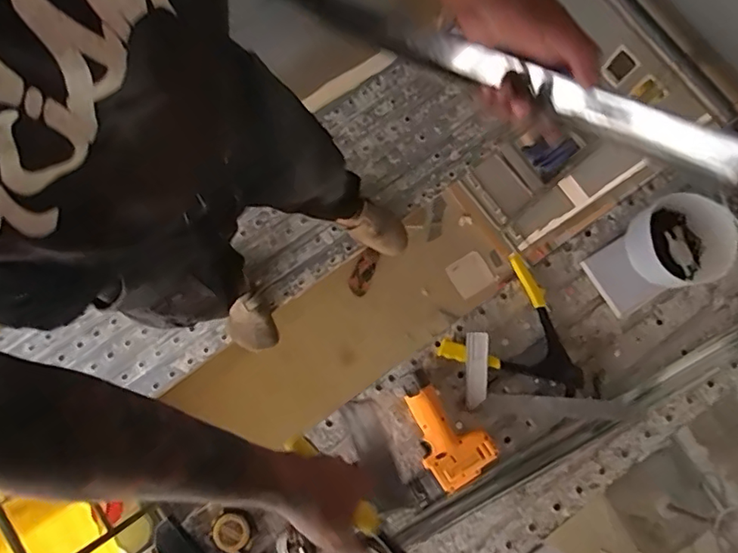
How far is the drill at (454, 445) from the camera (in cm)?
91.2
